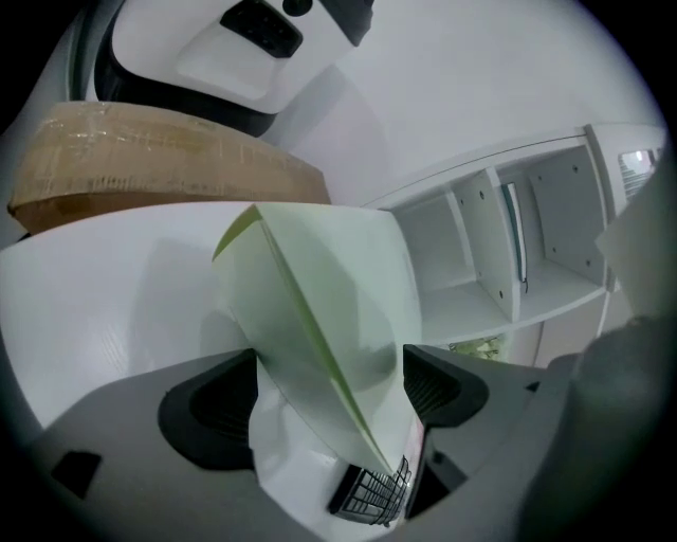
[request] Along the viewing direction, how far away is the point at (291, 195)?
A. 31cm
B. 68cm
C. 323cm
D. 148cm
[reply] A.
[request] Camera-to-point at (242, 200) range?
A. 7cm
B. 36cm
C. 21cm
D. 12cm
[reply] C.
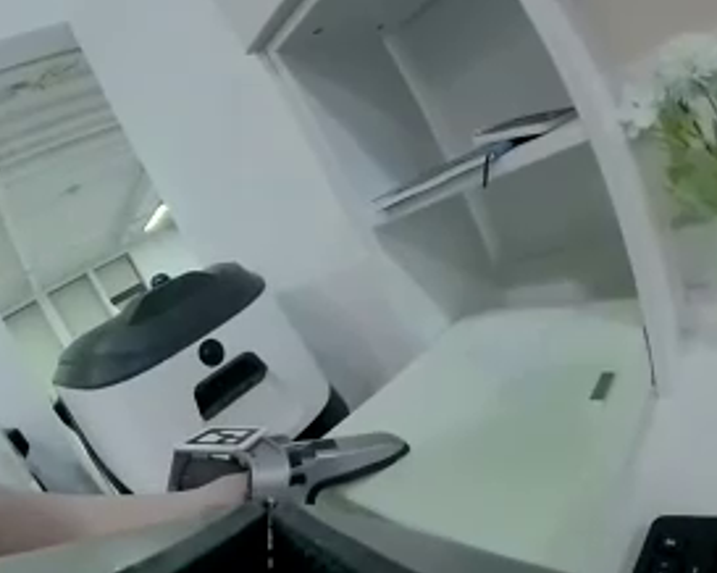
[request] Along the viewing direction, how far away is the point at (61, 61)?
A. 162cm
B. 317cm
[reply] A.
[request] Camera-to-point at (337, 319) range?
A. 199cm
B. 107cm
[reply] B.
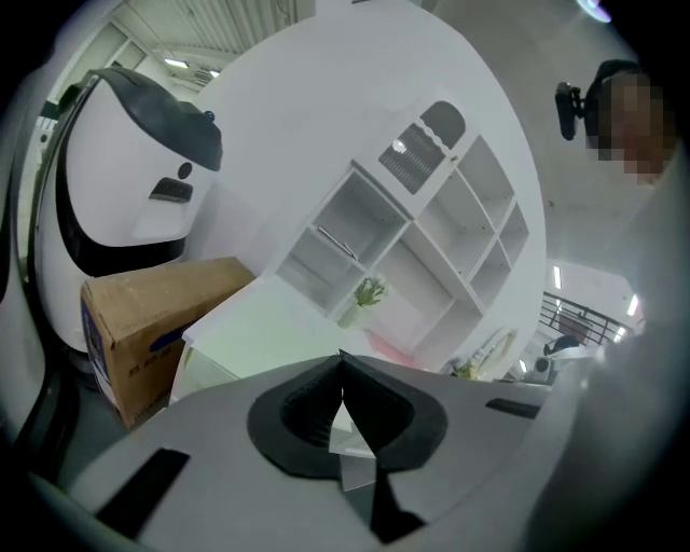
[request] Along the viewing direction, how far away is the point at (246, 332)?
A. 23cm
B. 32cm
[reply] A.
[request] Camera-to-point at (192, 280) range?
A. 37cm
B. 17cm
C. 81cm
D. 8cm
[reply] A.
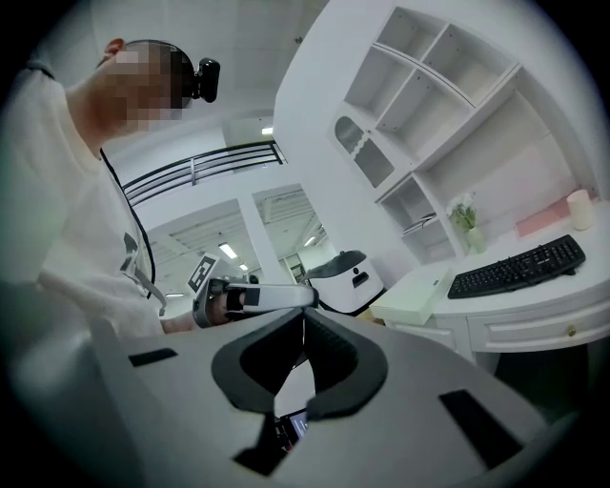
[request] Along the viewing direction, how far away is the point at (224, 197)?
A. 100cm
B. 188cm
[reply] B.
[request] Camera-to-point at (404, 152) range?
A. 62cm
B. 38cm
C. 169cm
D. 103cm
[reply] A.
